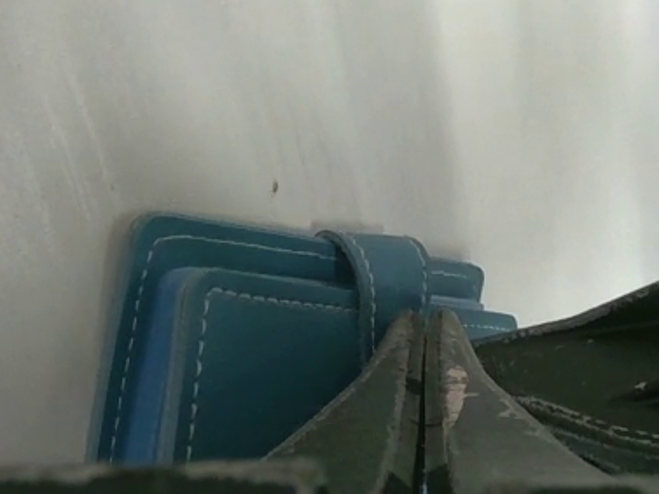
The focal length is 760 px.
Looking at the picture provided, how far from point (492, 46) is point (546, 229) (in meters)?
0.063

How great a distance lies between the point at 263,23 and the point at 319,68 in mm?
16

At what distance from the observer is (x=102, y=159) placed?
0.117m

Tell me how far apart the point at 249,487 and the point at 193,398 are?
8.1cm

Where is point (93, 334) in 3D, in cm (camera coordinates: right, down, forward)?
(-3.5, 1.3, 11.9)

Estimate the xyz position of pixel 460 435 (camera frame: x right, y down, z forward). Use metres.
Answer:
(0.015, 0.021, 0.084)

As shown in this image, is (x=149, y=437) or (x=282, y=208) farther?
(x=282, y=208)

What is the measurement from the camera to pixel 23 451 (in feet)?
0.370

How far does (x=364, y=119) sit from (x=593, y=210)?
127mm

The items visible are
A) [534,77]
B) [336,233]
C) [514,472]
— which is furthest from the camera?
[534,77]

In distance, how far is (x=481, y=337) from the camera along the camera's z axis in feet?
0.506

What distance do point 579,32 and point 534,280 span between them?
0.082 m

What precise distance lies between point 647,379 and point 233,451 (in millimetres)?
74

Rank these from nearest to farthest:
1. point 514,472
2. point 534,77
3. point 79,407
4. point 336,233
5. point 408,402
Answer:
point 514,472 < point 408,402 < point 79,407 < point 336,233 < point 534,77

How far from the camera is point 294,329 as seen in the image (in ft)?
0.415

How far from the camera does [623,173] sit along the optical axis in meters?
0.271

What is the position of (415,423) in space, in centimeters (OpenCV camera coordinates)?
(1.1, 2.2, 9.3)

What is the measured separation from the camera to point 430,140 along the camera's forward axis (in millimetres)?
178

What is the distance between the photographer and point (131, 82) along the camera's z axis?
0.390 ft

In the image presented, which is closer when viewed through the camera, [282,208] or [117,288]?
[117,288]

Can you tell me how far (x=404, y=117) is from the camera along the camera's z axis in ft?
0.555

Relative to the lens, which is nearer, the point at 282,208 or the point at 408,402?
the point at 408,402

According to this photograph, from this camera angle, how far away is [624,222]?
27.8cm
